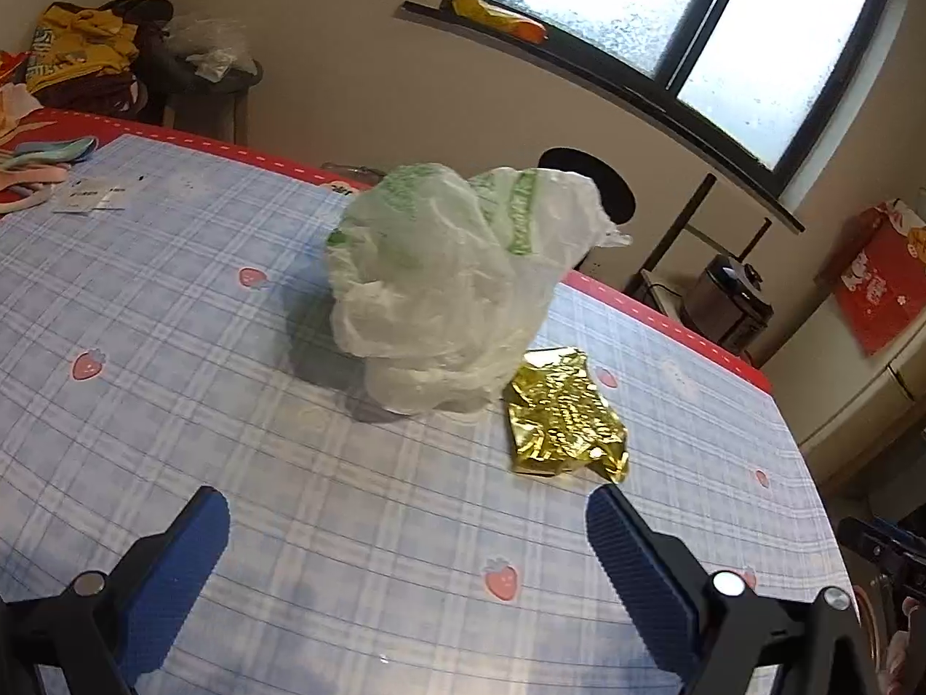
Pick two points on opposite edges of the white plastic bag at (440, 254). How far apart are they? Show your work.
Physical size ≈ 16.7 cm
Edge pixels: (365, 192), (535, 334)
Apparent size = √((535 − 365)² + (334 − 192)²) = 222 px
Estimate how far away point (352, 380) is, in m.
0.33
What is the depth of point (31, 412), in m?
0.22
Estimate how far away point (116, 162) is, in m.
0.41
